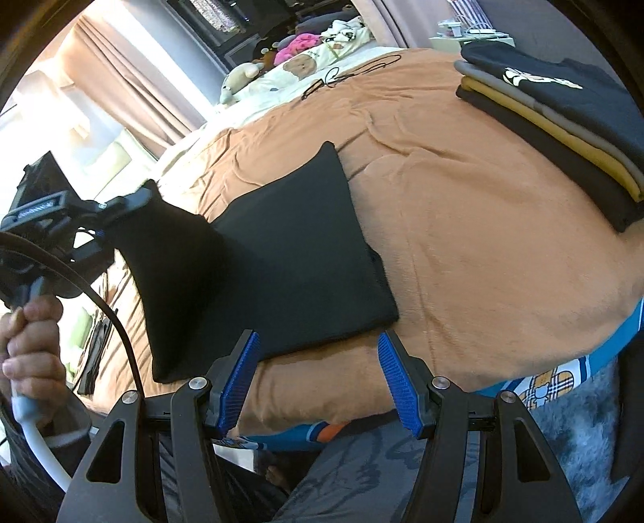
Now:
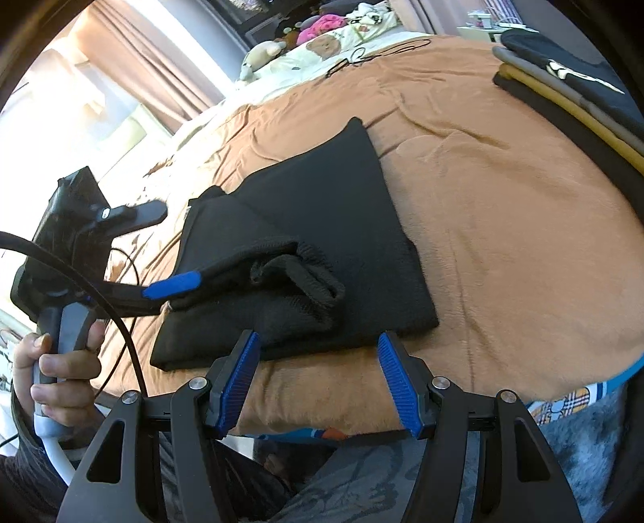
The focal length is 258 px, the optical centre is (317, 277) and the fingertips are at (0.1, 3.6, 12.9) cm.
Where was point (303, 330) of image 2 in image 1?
[289, 331]
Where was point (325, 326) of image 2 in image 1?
[307, 327]
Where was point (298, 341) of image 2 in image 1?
[285, 342]
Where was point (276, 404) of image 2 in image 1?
[269, 400]
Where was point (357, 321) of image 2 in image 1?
[333, 320]
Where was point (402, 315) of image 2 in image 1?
[369, 313]
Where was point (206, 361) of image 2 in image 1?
[203, 368]
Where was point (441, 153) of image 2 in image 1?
[404, 171]
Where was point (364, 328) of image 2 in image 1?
[339, 325]
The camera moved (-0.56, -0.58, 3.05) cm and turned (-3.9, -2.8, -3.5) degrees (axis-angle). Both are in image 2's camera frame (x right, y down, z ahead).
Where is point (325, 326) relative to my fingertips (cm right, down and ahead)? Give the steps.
In image 1: (307, 327)
Lens distortion: small
Without the rotation = (307, 327) rotated by (3.9, 2.8, 3.5) degrees = (317, 309)
Disparity in y = 309 - 326 = -17 px
Pixels from centre = 309 - 277 = 32 px
Depth = (focal length × move down - pixels from centre × move ahead) / disparity = (258 × (-0.58) - 32 × 3.05) / (-17) = (-149.64 - 97.6) / (-17) = -247.24 / (-17) = 14.5 cm
Right of the camera = (x - centre x) × depth / focal length = (325 - 317) × 14.5 / 258 = 0.4 cm
Down from the camera = (y - centre y) × depth / focal length = (326 - 277) × 14.5 / 258 = 2.8 cm
From the fingertips = (right, down, depth) - fingertips = (0.4, 2.8, 14.5) - (0.1, 3.6, 12.9) = (0.3, -0.8, 1.6) cm
Between the fingers? no
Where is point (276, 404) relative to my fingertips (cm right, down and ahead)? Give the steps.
In image 1: (269, 400)
Lens distortion: large, but it has little effect on this depth
Without the rotation = (269, 400) rotated by (3.9, 2.8, 3.5) degrees = (277, 376)
Disparity in y = 376 - 404 = -28 px
Pixels from centre = 376 - 277 = 99 px
Depth = (focal length × move down - pixels from centre × move ahead) / disparity = (258 × (-0.58) - 99 × 3.05) / (-28) = (-149.64 - 301.95) / (-28) = -451.59 / (-28) = 16.1 cm
Right of the camera ≈ -2.8 cm
Down from the camera ≈ 8.8 cm
From the fingertips = (right, down, depth) - fingertips = (-2.8, 8.8, 16.1) - (0.1, 3.6, 12.9) = (-2.9, 5.2, 3.2) cm
Between the fingers? no
